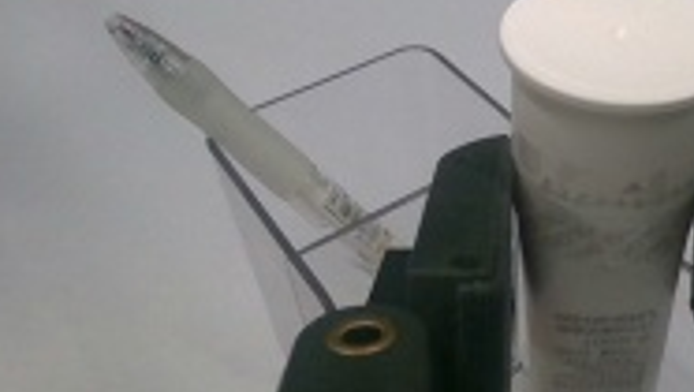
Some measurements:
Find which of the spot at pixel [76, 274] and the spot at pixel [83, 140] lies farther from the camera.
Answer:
the spot at pixel [83, 140]
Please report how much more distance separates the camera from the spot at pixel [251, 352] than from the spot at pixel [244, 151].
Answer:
0.086 m
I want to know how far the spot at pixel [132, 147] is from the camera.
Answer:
0.360 m
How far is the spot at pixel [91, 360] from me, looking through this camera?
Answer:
0.285 m
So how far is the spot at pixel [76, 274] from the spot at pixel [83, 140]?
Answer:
0.076 m
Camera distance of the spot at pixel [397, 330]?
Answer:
0.065 m
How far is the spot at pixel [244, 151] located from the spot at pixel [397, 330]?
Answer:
0.131 m
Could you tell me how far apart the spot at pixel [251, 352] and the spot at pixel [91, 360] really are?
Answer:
0.051 m
